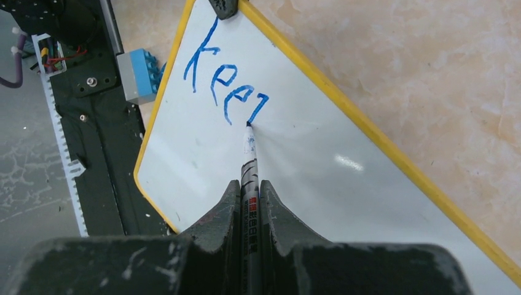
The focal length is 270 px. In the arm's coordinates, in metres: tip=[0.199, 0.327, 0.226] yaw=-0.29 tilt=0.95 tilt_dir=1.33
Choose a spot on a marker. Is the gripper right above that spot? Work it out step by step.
Marker: at (248, 195)
Going straight down, the gripper lands at: (267, 176)
Gap right in the picture ~ 0.001 m
Gap up in the picture ~ -0.002 m
Picture right, in the arm's axes = (cos(yaw), sin(yaw)) = (cos(-0.29), sin(-0.29)) = (0.958, -0.286)
Picture up, in the arm's axes = (-sin(yaw), cos(yaw)) = (0.286, 0.958)
Move = gap right * picture right + gap up * picture up = 0.001 * (0.958, -0.286) + (-0.002) * (0.286, 0.958) = (0.000, -0.002) m
Goal = tip + move = (0.199, 0.327) + (0.000, -0.002) = (0.199, 0.325) m
Distance to move = sqrt(0.000**2 + (-0.002)**2) = 0.002 m
Lined up (within 0.02 m)? 0.002 < 0.02, so yes
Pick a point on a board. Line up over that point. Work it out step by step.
Board: at (239, 78)
Going straight down, the gripper lands at: (267, 176)
Gap right in the picture ~ -0.011 m
Gap up in the picture ~ 0.069 m
Picture right, in the arm's axes = (cos(yaw), sin(yaw)) = (cos(-0.29), sin(-0.29)) = (0.958, -0.286)
Picture up, in the arm's axes = (-sin(yaw), cos(yaw)) = (0.286, 0.958)
Move = gap right * picture right + gap up * picture up = -0.011 * (0.958, -0.286) + 0.069 * (0.286, 0.958) = (0.009, 0.069) m
Goal = tip + move = (0.199, 0.327) + (0.009, 0.069) = (0.208, 0.396) m
Distance to move = sqrt(0.009**2 + 0.069**2) = 0.070 m
Already lined up (within 0.02 m)? 0.070 >= 0.02, so no
